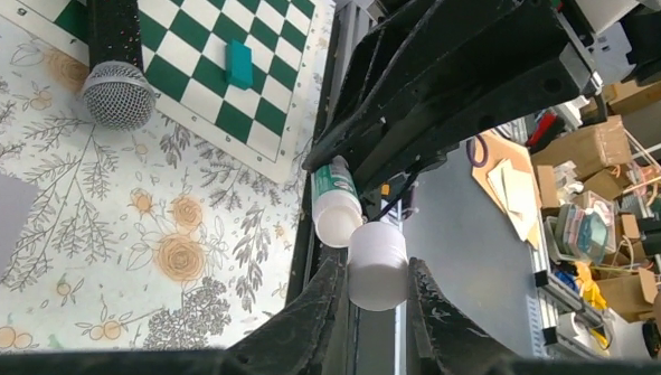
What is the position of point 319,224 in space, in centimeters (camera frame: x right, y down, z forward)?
(-0.4, 1.4, 18.4)

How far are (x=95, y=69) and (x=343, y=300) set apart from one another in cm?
35.5

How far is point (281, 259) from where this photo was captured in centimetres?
47.6

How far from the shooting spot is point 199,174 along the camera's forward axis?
453mm

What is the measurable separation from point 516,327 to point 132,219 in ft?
1.99

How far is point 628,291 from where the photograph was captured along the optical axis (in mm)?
2883

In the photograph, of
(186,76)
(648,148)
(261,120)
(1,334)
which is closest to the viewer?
(1,334)

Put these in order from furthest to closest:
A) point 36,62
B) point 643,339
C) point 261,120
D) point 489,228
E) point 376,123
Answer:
point 643,339
point 489,228
point 261,120
point 36,62
point 376,123

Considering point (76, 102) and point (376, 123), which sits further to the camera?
point (76, 102)

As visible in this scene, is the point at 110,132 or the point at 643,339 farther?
the point at 643,339

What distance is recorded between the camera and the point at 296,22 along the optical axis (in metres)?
0.65

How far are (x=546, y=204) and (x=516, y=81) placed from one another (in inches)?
117.47

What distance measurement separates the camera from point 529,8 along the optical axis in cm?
18.3

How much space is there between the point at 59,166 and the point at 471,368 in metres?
0.38

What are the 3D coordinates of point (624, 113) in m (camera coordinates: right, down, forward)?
(2.350, -0.594, 3.621)

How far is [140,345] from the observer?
0.36 metres

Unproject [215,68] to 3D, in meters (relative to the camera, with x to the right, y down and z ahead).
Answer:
(-0.117, -0.122, 0.518)

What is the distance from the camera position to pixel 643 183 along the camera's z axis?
3.52m

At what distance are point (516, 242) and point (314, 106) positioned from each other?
1.607 feet

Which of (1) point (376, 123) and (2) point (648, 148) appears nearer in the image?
(1) point (376, 123)

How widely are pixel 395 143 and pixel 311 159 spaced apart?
0.04 metres

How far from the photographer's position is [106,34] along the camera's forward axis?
405mm

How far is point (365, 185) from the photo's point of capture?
23.2cm
